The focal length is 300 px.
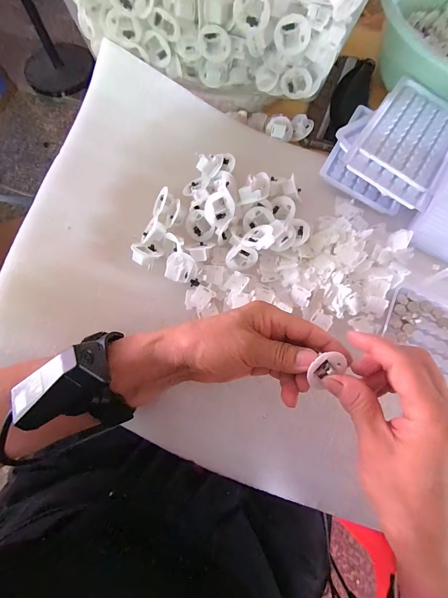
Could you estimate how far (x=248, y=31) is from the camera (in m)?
0.279

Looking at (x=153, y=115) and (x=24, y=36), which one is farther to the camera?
(x=24, y=36)

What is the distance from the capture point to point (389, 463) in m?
0.180

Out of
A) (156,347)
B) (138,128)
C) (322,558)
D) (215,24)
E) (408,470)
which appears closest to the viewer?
(408,470)

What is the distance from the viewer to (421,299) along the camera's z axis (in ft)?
1.003

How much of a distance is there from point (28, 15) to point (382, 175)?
171.5 centimetres

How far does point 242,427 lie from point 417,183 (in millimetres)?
304

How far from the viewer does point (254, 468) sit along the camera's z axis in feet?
0.896

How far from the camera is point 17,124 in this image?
4.301 feet

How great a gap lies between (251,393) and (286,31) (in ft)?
1.111

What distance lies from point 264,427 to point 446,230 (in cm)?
26.2

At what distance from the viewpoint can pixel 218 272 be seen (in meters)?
0.312

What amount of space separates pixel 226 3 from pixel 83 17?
0.145 meters

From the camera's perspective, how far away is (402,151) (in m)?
0.320

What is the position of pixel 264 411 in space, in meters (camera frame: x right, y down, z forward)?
(0.038, 0.105, 0.277)

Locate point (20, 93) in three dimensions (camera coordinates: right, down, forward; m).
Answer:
(-0.884, -0.891, 1.290)

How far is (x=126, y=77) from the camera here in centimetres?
31.4

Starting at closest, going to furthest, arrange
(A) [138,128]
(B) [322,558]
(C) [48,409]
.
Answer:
(C) [48,409] → (A) [138,128] → (B) [322,558]

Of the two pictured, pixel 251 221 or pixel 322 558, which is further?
pixel 322 558

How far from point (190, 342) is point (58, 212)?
0.656ft

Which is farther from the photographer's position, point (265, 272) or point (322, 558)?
point (322, 558)

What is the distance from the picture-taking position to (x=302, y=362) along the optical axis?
0.228 meters

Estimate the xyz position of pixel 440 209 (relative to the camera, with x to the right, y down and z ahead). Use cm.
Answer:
(20.9, -8.6, 28.7)
